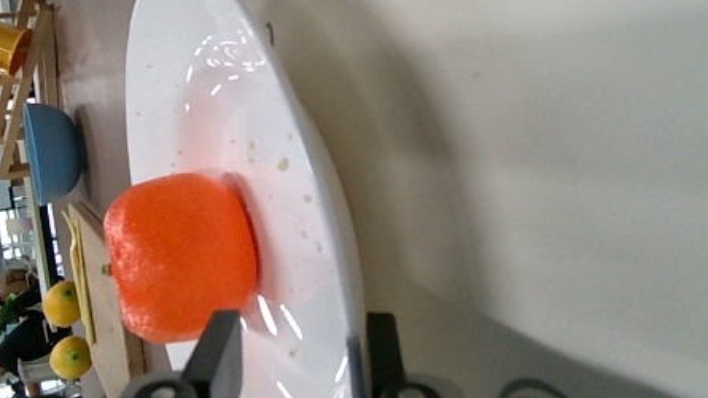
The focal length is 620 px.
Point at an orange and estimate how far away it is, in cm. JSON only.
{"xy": [175, 230], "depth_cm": 24.3}
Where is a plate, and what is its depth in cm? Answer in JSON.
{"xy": [210, 102], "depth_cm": 27.2}
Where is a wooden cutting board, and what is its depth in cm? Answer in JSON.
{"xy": [120, 360], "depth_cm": 63.8}
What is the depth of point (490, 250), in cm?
14.8
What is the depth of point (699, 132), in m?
0.10
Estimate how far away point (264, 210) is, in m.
0.25
